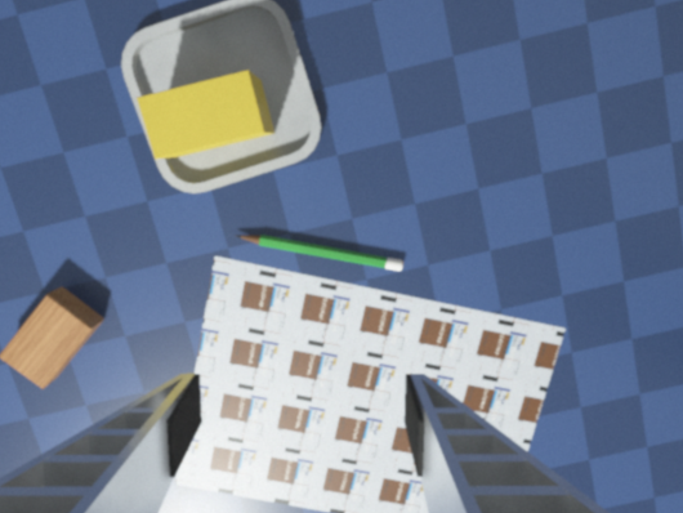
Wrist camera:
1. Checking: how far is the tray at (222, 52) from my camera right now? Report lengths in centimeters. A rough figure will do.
around 41 centimeters
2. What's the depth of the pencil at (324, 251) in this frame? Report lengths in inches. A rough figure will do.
around 17 inches
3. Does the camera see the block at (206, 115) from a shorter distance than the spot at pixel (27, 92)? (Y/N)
Y
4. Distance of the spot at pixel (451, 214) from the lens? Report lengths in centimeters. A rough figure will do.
around 44 centimeters
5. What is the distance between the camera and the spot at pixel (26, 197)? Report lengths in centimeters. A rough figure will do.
around 44 centimeters
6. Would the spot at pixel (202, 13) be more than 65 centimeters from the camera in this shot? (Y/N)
N
